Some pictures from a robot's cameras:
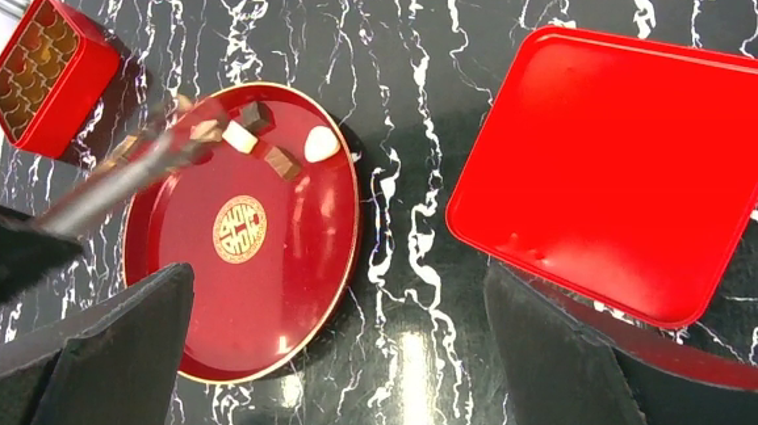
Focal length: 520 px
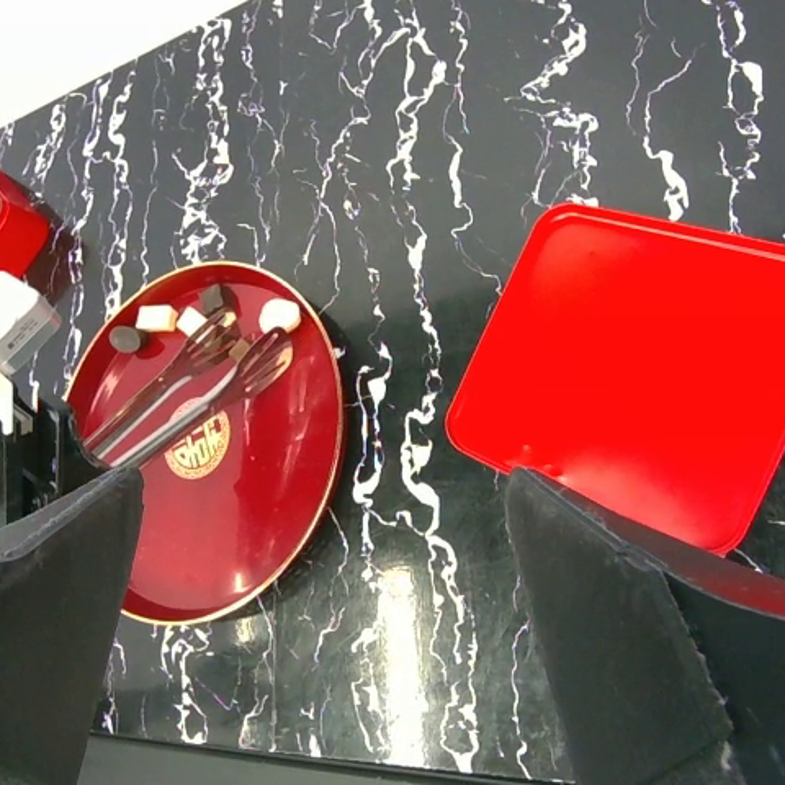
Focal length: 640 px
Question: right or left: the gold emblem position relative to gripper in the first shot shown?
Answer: left

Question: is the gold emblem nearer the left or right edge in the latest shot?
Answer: left

